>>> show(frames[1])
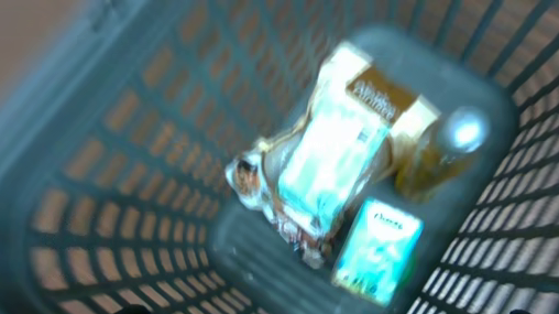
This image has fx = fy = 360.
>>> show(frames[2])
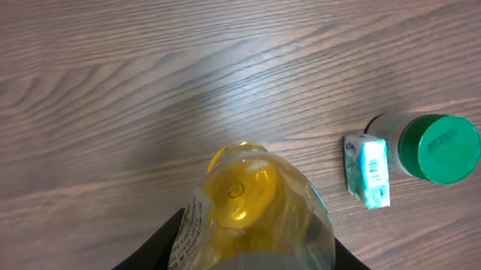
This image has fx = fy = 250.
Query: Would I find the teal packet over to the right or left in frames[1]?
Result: right
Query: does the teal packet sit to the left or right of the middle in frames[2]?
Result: right
